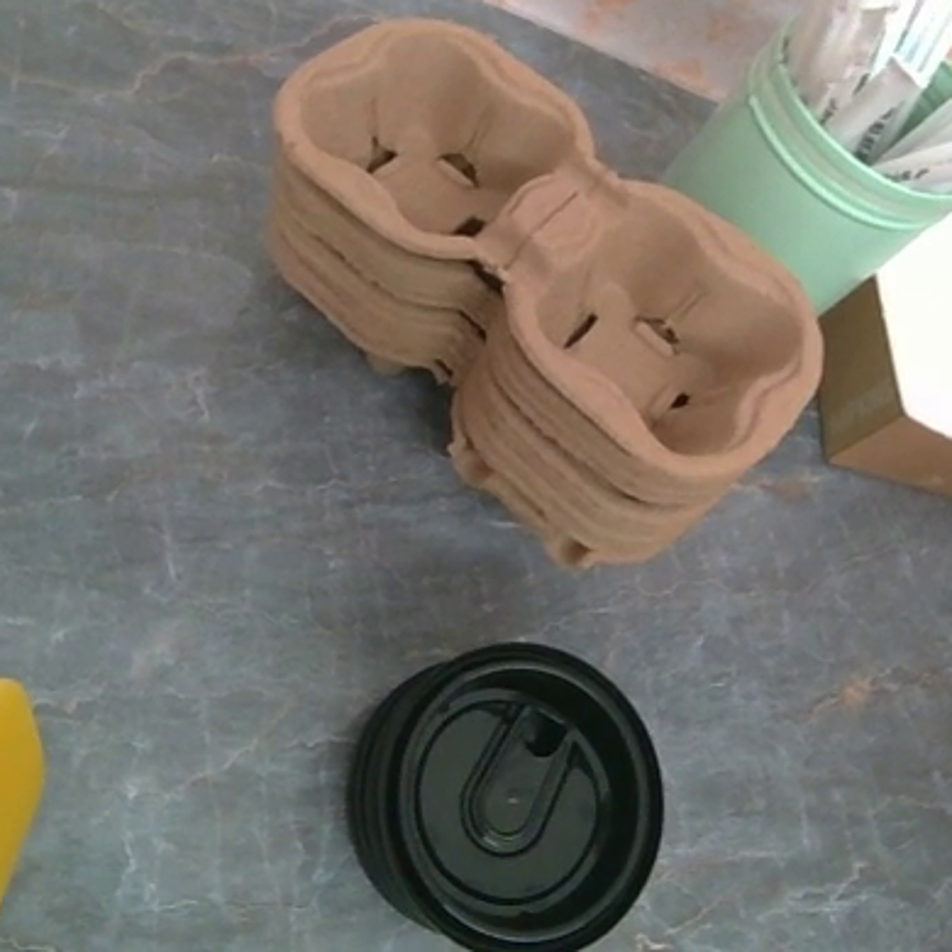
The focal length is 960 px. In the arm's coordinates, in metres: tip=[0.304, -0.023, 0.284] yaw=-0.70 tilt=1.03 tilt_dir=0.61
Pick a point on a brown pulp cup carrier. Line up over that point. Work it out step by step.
Brown pulp cup carrier: at (572, 320)
Spot straight below the gripper: (190, 859)
Offset right in the image: about 0.101 m
Offset up in the image: about 0.179 m
Image right, in the arm's axes = (cos(yaw), sin(yaw)) = (cos(-0.70), sin(-0.70)) = (0.765, -0.644)
Image up, in the arm's axes = (-sin(yaw), cos(yaw)) = (0.644, 0.765)
Move = offset right * image right + offset up * image up = 0.101 * (0.765, -0.644) + 0.179 * (0.644, 0.765) = (0.193, 0.072) m
New position = tip + move = (0.304, -0.023) + (0.193, 0.072) = (0.497, 0.049) m
Length of the move = sqrt(0.193^2 + 0.072^2) = 0.206 m
Lined up to begin with (within 0.02 m)? 0.206 >= 0.02, so no
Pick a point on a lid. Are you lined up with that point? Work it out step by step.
Lid: at (528, 777)
Spot straight below the gripper: (190, 859)
Offset right in the image: about 0.096 m
Offset up in the image: about 0.023 m
Image right, in the arm's axes = (cos(yaw), sin(yaw)) = (cos(-0.70), sin(-0.70)) = (0.765, -0.644)
Image up, in the arm's axes = (-sin(yaw), cos(yaw)) = (0.644, 0.765)
Move = offset right * image right + offset up * image up = 0.096 * (0.765, -0.644) + 0.023 * (0.644, 0.765) = (0.088, -0.044) m
New position = tip + move = (0.304, -0.023) + (0.088, -0.044) = (0.392, -0.067) m
Length of the move = sqrt(0.088^2 + (-0.044)^2) = 0.098 m
Lined up (within 0.02 m)? 0.098 >= 0.02, so no
